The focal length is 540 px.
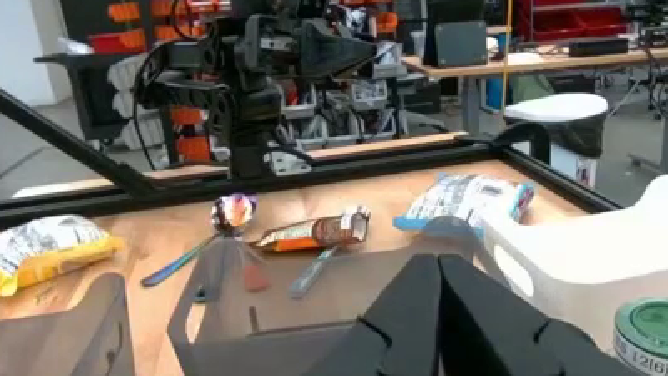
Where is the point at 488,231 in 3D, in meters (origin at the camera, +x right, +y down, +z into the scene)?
(0.115, 0.032, 0.390)

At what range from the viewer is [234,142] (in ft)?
2.412

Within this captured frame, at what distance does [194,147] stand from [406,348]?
286.4 centimetres

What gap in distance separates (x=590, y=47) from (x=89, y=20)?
3.957m

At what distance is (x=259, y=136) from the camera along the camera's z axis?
739 mm

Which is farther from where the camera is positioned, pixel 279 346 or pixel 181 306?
pixel 181 306

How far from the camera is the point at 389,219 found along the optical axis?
619 millimetres

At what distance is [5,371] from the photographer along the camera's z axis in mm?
416

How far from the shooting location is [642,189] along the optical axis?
2.826 m

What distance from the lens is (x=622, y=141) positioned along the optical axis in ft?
11.989

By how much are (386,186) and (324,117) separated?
5.728 ft

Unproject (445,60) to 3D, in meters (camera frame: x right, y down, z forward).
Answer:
(0.508, -0.577, 2.405)

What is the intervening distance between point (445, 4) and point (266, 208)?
6.493 ft

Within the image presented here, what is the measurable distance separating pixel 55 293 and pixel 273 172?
0.325 metres

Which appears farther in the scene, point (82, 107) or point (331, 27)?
point (82, 107)

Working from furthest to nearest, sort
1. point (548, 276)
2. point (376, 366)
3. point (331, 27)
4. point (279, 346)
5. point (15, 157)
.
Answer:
point (15, 157) > point (331, 27) > point (279, 346) > point (548, 276) > point (376, 366)

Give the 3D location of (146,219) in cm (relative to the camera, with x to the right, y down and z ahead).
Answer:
(-23.5, 4.0, 70.1)

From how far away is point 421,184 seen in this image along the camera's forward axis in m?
0.728

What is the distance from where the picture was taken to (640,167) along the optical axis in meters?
3.129

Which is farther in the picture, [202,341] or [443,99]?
[443,99]

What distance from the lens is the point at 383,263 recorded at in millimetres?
505

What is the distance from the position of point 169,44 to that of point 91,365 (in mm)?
536

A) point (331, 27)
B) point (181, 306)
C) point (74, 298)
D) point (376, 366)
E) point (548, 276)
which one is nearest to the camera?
point (376, 366)
